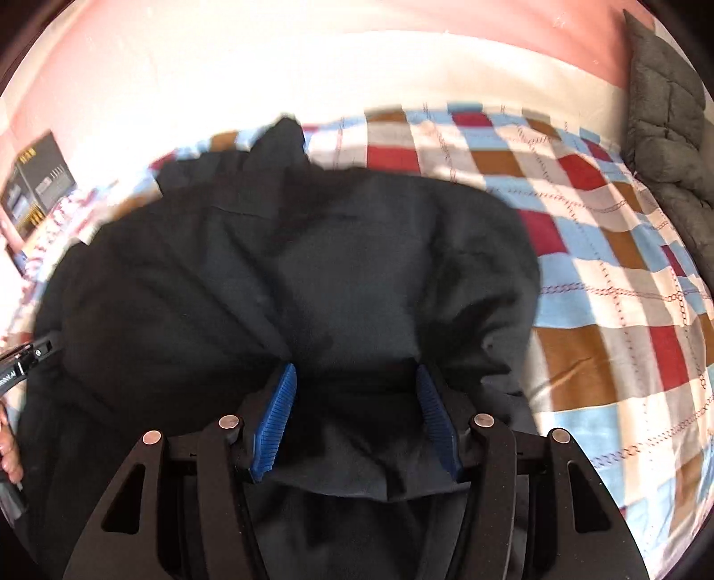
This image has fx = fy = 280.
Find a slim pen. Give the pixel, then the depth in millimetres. not visible
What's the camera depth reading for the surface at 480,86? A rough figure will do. 340 millimetres
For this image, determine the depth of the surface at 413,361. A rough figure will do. 115 millimetres
